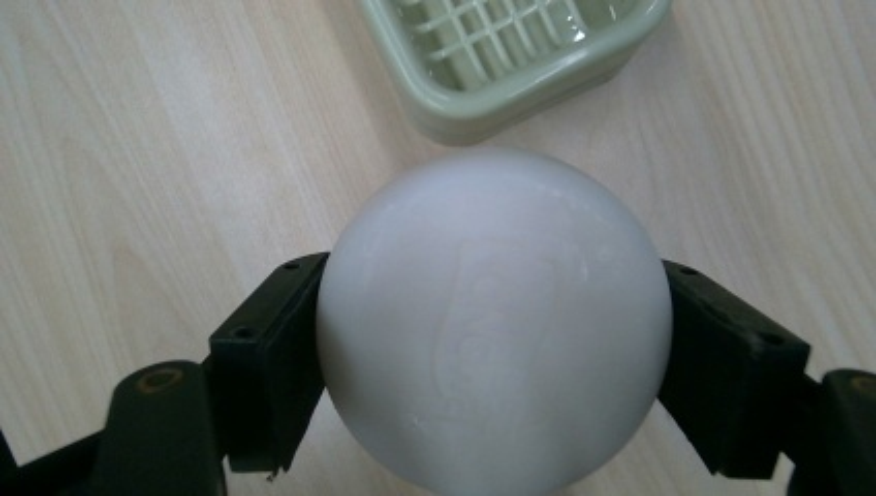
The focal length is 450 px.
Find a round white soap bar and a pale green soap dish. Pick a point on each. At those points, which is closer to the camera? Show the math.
Round white soap bar: at (494, 311), depth ~ 7.0 cm
Pale green soap dish: at (488, 56), depth ~ 14.4 cm
Compare the depths: 7.0 < 14.4
Answer: round white soap bar
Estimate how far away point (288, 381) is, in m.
0.071
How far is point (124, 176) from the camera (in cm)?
16.4
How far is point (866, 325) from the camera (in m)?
0.160
